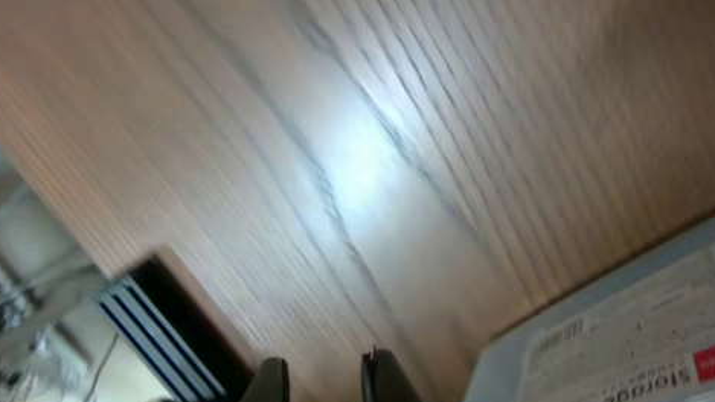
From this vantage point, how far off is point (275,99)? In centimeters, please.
approx. 22.9 centimeters

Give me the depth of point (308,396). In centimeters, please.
approx. 33.1 centimeters

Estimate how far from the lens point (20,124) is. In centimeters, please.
approx. 30.9 centimeters

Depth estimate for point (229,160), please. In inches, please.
approx. 10.1 inches

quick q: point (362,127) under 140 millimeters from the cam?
no

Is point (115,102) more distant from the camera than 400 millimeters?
no

